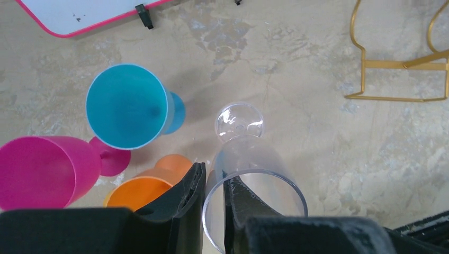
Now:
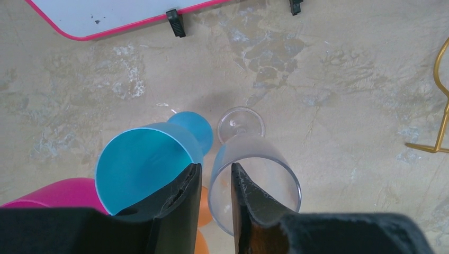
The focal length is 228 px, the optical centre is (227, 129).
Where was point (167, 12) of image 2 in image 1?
[136, 7]
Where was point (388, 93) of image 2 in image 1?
[322, 57]
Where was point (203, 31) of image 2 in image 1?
[167, 23]
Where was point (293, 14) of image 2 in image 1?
[237, 4]
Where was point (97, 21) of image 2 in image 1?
[78, 19]
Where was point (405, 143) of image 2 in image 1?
[344, 96]
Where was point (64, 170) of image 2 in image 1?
hidden
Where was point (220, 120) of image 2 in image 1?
[190, 94]
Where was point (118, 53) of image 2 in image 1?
[97, 48]
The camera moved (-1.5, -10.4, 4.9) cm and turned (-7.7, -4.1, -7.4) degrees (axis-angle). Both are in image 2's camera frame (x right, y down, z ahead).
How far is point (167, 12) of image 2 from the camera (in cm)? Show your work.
Same point in image 1: (136, 7)
Lens distortion: small
With the camera's turn undone = (136, 7) rotated by (7.7, 4.1, 7.4) degrees = (167, -43)
Disparity in y = -43 - 12 = -55 px
Pixels from centre = -43 - 129 = -172 px
Depth = (focal length * move down - pixels from centre * move ahead) / disparity = (228 * (-10.4) - (-172) * 4.9) / (-55) = (-2371.2 - (-842.8)) / (-55) = -1528.4 / (-55) = 27.8 cm
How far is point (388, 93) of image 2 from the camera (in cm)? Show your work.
Same point in image 1: (322, 57)
Lens distortion: small
With the camera's turn undone = (322, 57) rotated by (7.7, 4.1, 7.4) degrees = (359, 34)
Disparity in y = 34 - 93 = -59 px
Pixels from centre = 34 - 129 = -95 px
Depth = (focal length * move down - pixels from centre * move ahead) / disparity = (228 * (-10.4) - (-95) * 4.9) / (-59) = (-2371.2 - (-465.5)) / (-59) = -1905.7 / (-59) = 32.3 cm
